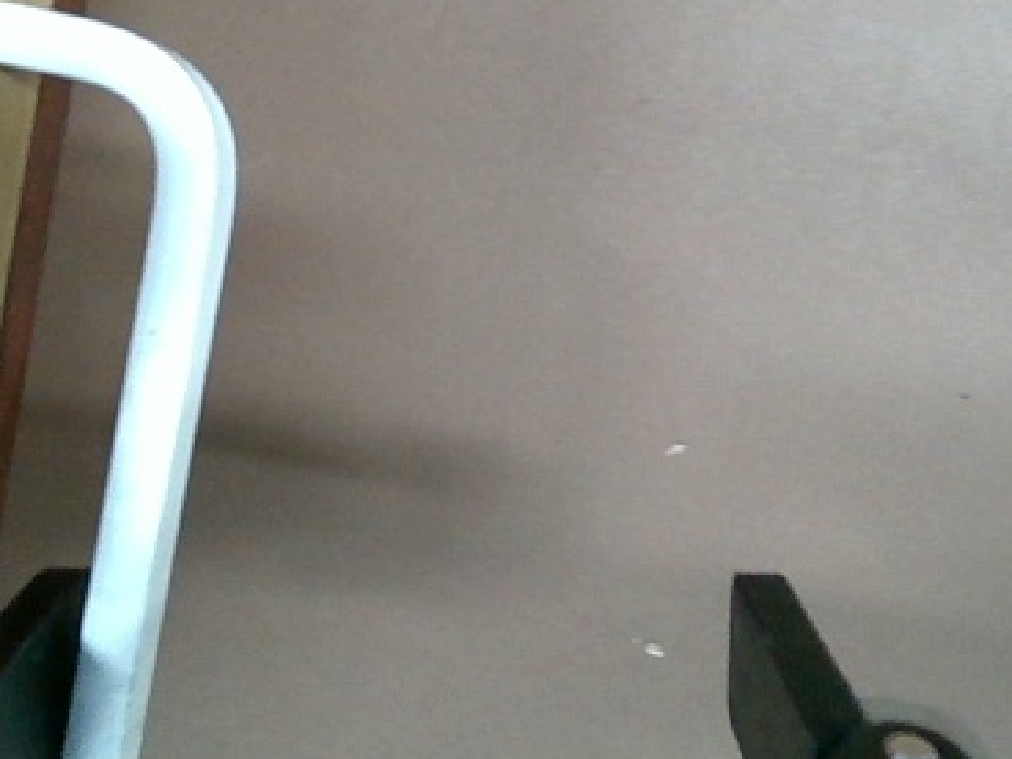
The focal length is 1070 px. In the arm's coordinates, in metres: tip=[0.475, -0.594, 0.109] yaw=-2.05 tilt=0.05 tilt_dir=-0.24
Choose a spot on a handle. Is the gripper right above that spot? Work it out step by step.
Handle: at (160, 380)
Spot straight below the gripper: (452, 445)
Error right in the picture ≈ -0.027 m
Error up in the picture ≈ 0.046 m
Picture right, in the arm's axes = (cos(yaw), sin(yaw)) = (cos(-2.05), sin(-2.05)) = (-0.461, -0.887)
Picture up, in the arm's axes = (-sin(yaw), cos(yaw)) = (0.887, -0.461)
Move = error right · picture right + error up · picture up = -0.027 · (-0.461, -0.887) + 0.046 · (0.887, -0.461) = (0.053, 0.003) m
Goal = tip + move = (0.475, -0.594) + (0.053, 0.003) = (0.528, -0.591) m
Length of the move = √(0.053² + 0.003²) = 0.053 m
Lined up (within 0.02 m)? 0.053 ≥ 0.02, so no
